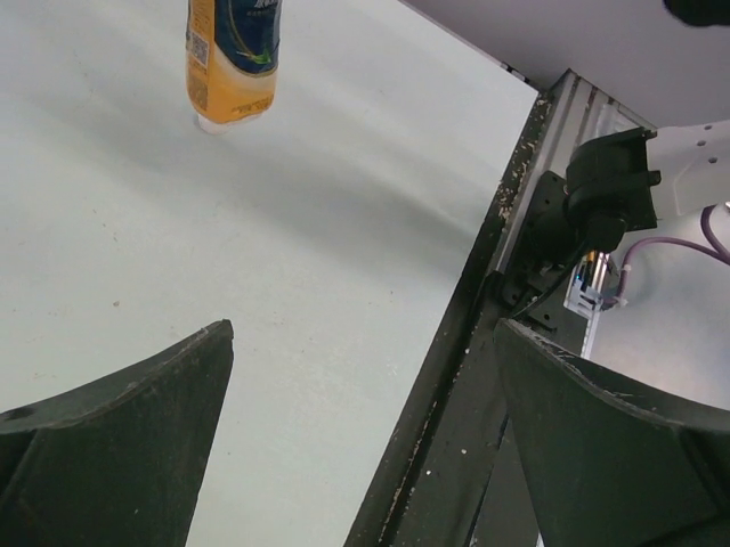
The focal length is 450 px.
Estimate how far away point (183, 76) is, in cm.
44.6
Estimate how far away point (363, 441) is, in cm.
36.9
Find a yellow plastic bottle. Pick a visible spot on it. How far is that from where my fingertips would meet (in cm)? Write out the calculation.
Where the fingertips would meet: pixel (363, 330), depth ≈ 14.9 cm
Yellow plastic bottle: pixel (232, 37), depth ≈ 29.3 cm
Forward = object depth - fingertip depth = 29.3 - 14.9 = 14.4 cm
Right of the fingertips ≈ -8.9 cm
Down from the fingertips ≈ -17.7 cm
Total distance = sqrt(forward^2 + right^2 + down^2) = sqrt(14.4^2 + (-8.9)^2 + (-17.7)^2) = 24.5 cm
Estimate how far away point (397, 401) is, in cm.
39.1
